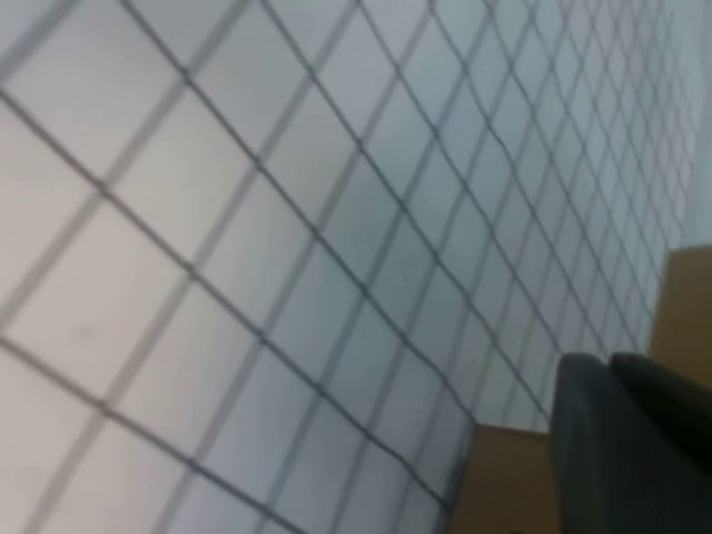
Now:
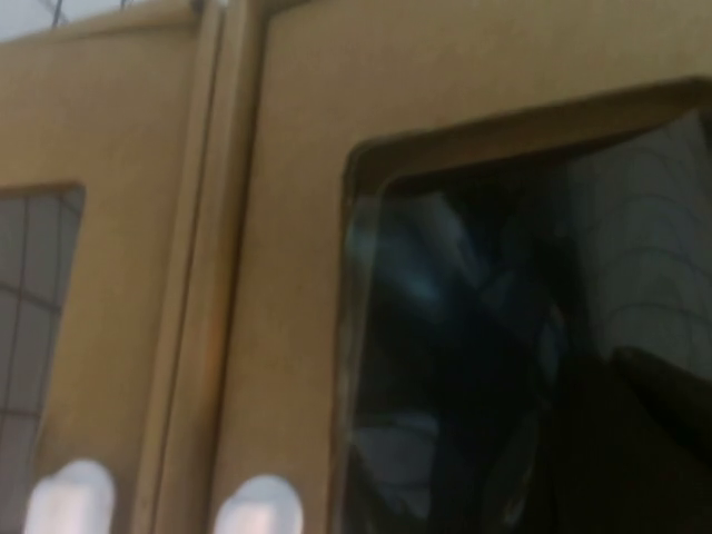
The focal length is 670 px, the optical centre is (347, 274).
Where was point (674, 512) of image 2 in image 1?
on the gripper
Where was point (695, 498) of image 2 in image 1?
on the gripper
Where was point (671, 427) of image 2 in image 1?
on the gripper
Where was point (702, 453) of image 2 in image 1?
on the gripper
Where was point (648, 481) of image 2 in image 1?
on the gripper
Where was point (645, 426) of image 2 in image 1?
on the gripper
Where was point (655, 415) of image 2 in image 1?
on the gripper
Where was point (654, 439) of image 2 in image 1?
on the gripper
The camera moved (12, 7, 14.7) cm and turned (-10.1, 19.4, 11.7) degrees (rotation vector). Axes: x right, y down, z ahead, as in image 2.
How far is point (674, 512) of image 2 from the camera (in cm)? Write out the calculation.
Same point in image 1: it moves with the camera, so can't triangulate
Depth by eye ≈ 7.2 cm
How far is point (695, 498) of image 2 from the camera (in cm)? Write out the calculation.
Same point in image 1: it moves with the camera, so can't triangulate
Depth by eye ≈ 7.5 cm
